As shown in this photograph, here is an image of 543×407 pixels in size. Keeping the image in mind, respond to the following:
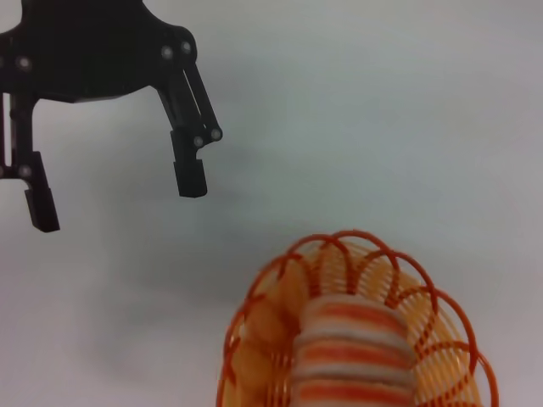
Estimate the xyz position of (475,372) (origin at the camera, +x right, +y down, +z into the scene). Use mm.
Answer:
(110, 93, 287)

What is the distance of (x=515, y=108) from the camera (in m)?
0.39

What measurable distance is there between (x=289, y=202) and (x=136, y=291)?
0.348ft

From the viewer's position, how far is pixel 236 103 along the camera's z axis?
1.159 ft

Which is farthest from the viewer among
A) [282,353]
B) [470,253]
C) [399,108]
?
[399,108]

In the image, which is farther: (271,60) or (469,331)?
(271,60)

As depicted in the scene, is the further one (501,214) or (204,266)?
(501,214)

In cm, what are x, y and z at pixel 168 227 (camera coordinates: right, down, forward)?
(-6.4, 1.3, 30.3)

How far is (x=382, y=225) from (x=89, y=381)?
18.8 centimetres

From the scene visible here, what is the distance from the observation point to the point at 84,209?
0.30 meters

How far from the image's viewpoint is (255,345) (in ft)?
0.83

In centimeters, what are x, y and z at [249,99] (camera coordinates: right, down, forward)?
(-1.9, -7.3, 35.6)

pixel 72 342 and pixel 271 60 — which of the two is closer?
pixel 72 342

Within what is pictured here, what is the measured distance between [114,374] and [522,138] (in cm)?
31.1

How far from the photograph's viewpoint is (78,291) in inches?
10.98

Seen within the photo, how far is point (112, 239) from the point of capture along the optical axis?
0.29 metres

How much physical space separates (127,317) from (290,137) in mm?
155

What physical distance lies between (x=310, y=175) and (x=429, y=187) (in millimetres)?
81

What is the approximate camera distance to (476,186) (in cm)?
34.8

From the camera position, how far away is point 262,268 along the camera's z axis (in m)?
0.30

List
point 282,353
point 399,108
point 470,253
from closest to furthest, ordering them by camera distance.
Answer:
point 282,353 → point 470,253 → point 399,108

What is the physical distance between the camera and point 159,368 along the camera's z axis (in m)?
0.27

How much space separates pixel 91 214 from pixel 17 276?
5.1cm
